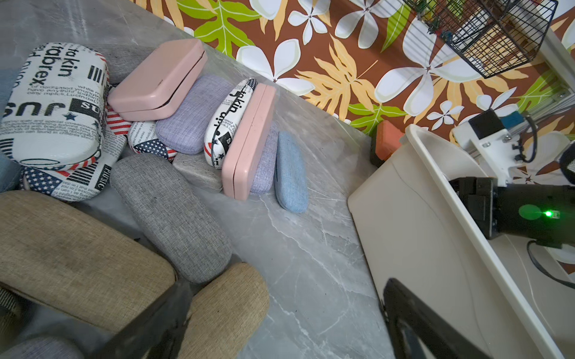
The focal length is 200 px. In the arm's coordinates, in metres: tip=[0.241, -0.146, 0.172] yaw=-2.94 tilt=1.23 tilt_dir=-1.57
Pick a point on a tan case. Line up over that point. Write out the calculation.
Tan case: pixel (227, 298)
Going straight down, the gripper lands at: (215, 324)
Gap right in the picture ~ 0.007 m
Gap up in the picture ~ 0.020 m
Picture right, in the arm's axes = (cos(yaw), sin(yaw)) = (cos(-2.94), sin(-2.94)) = (-0.980, -0.200)
Picture up, in the arm's axes = (-sin(yaw), cos(yaw)) = (0.200, -0.980)
Move = gap right * picture right + gap up * picture up = 0.007 * (-0.980, -0.200) + 0.020 * (0.200, -0.980) = (-0.003, -0.021) m
New position = tip + move = (0.241, -0.146) + (-0.003, -0.021) = (0.238, -0.167) m
Length of the move = sqrt((-0.003)**2 + (-0.021)**2) = 0.021 m
Lined up before the move (within 0.02 m)? 0.021 >= 0.02, so no
